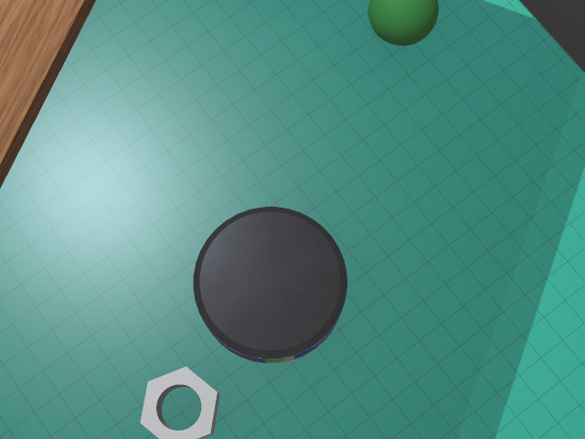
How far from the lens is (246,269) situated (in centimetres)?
47.2

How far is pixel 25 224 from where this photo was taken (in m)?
0.514

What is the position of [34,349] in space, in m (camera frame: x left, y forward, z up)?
(0.148, 0.495, -0.075)

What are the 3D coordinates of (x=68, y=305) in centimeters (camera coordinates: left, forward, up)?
(13.1, 50.2, -5.0)

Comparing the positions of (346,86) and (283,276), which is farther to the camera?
(346,86)

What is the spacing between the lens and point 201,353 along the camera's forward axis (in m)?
0.495

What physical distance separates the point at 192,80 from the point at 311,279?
0.155 meters

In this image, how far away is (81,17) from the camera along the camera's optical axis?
540 mm

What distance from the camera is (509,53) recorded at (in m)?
0.543

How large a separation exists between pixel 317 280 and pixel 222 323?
0.057 metres

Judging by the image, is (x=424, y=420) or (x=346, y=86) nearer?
(x=424, y=420)

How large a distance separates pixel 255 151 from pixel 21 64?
151 millimetres

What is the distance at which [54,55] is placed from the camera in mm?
524

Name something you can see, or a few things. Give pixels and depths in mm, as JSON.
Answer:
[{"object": "nut", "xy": [161, 391], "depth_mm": 469}]

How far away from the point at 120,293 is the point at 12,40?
0.169 meters

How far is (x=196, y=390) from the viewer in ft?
1.540

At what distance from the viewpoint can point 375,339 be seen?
0.497 metres
